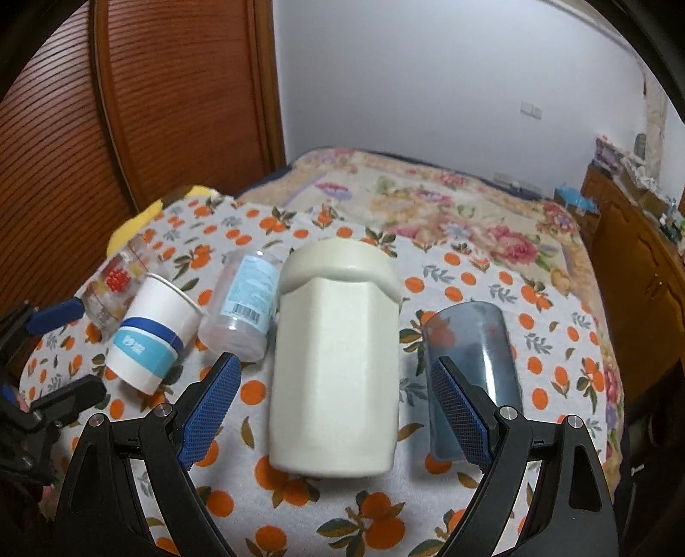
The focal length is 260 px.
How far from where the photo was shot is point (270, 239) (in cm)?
31.4

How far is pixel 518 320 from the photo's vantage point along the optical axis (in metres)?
0.223

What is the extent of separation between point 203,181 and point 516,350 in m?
1.052

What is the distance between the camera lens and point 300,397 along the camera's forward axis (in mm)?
117

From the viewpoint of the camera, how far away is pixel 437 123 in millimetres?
1558

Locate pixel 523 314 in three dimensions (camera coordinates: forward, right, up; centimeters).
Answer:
(22.7, 20.1, -3.2)

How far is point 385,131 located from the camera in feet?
5.793

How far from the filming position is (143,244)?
0.222 meters

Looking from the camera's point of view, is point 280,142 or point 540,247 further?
point 280,142

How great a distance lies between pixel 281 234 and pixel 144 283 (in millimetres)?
180

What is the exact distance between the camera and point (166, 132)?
62.7cm

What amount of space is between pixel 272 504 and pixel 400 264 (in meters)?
0.253

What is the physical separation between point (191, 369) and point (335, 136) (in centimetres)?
217.8

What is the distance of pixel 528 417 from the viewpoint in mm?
155

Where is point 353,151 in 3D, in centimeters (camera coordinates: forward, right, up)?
(120.7, 9.3, 66.4)

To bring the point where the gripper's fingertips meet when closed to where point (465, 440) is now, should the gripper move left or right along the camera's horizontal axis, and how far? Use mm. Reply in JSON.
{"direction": "right", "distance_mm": 44}

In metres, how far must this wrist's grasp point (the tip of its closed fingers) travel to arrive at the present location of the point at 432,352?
0.072

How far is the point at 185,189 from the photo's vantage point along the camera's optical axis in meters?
0.576

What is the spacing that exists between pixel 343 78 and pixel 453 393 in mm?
2169

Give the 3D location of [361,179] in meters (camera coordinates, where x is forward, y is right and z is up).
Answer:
(1.014, 0.107, 0.428)

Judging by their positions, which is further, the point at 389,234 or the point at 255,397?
the point at 389,234

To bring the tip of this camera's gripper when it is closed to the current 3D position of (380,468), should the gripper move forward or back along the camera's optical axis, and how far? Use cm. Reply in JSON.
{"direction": "back", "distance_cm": 2.8}

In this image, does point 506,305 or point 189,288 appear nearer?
point 506,305

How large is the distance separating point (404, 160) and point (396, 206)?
48.1 cm

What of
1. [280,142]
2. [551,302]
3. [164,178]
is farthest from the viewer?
[280,142]

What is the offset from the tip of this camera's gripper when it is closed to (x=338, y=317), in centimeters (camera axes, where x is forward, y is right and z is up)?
(0.9, 0.1, 1.9)

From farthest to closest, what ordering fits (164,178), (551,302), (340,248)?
1. (164,178)
2. (551,302)
3. (340,248)
